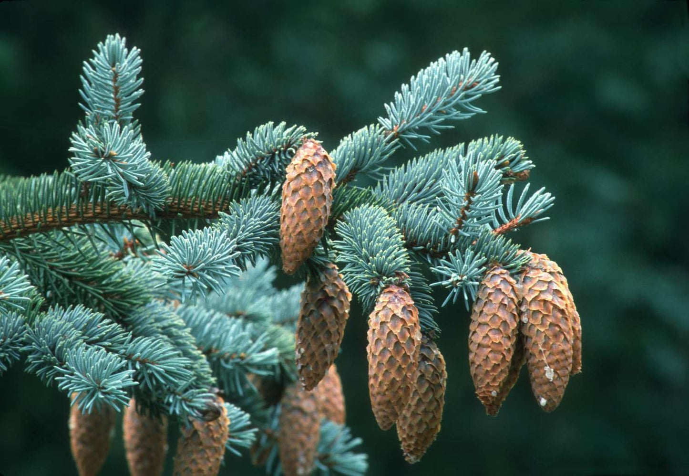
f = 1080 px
- distance camera to the spruce branch @ (440, 95): 64 centimeters.
- depth of the elongated cone @ (546, 336): 54 centimeters.
- closer to camera (point (190, 190) vs point (402, 345)): Point (402, 345).
- point (526, 317) depth (from camera): 55 centimeters.
- the spruce branch @ (440, 95) to the elongated cone @ (546, 336) straight line: 17 centimeters.
- Distance (point (402, 345), point (526, 317)): 7 centimeters.
- point (270, 400) distance from viewpoint: 84 centimeters.
- point (270, 400) distance from point (190, 190): 26 centimeters.
